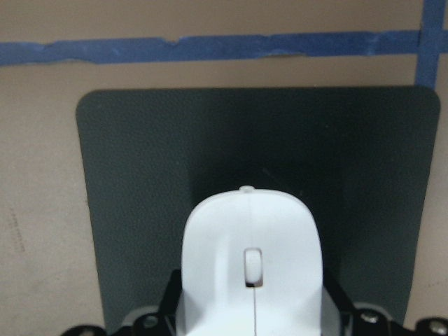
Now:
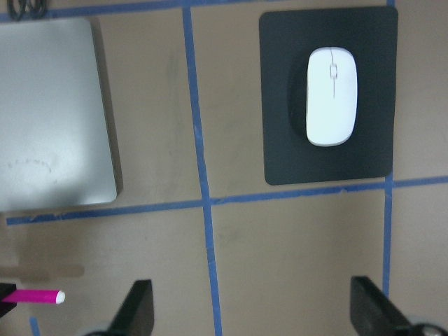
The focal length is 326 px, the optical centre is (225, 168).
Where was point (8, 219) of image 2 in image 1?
out of view
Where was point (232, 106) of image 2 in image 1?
[34, 301]
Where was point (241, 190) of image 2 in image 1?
out of view
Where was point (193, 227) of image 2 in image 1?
out of view
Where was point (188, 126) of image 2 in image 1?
out of view
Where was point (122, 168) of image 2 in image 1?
out of view
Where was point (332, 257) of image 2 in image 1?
out of view
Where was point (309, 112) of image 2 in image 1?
out of view
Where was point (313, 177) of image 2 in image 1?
out of view
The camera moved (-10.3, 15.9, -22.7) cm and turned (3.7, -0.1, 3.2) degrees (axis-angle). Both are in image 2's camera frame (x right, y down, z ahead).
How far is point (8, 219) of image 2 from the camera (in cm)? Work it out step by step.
Same point in image 1: out of view, so can't triangulate
Depth: about 40.5 cm
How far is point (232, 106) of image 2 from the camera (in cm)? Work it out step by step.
Same point in image 1: (34, 301)
Lens distortion: small
With the camera's turn undone = (34, 301) rotated by (-3.7, 0.1, -3.2) degrees = (38, 337)
Shift in y = 337 - 106 = 231 px
Pixels from centre = 337 - 168 = 169 px
Depth = (focal length * move down - pixels from centre * move ahead) / shift = (326 * 15.9 - 169 * (-22.7)) / 231 = (5183.4 - (-3836.3)) / 231 = 9019.7 / 231 = 39.0 cm
